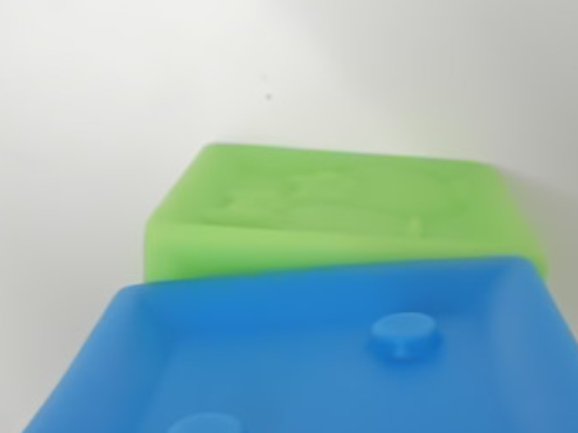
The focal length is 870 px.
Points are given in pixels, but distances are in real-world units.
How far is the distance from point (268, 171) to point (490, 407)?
73 millimetres

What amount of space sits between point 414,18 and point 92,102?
6.0 cm

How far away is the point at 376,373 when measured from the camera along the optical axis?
88 millimetres

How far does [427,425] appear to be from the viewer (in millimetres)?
77

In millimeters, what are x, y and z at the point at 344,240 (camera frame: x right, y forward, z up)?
(7, 117, -3)

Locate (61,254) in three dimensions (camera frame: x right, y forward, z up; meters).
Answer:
(-0.043, 0.170, -0.007)

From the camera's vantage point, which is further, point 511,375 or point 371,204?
point 371,204

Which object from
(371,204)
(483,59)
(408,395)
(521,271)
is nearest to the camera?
(408,395)

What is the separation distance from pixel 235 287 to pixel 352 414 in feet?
0.107

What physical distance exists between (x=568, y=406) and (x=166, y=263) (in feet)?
0.192

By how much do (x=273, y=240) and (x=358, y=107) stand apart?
0.050 metres

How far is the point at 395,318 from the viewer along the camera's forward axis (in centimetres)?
9.7

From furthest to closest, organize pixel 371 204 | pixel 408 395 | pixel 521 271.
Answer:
pixel 371 204 → pixel 521 271 → pixel 408 395

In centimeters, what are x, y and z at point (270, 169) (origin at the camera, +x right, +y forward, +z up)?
(-0.3, 14.6, 0.8)

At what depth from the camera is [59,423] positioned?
8.1 centimetres

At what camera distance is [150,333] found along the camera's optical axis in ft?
0.328

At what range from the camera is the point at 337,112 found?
159 millimetres

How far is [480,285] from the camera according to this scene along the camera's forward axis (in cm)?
10.6

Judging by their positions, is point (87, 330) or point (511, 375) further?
point (87, 330)

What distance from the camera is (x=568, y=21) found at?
0.152m

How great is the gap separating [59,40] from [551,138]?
90 mm

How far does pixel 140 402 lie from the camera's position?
0.281ft

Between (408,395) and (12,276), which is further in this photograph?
(12,276)
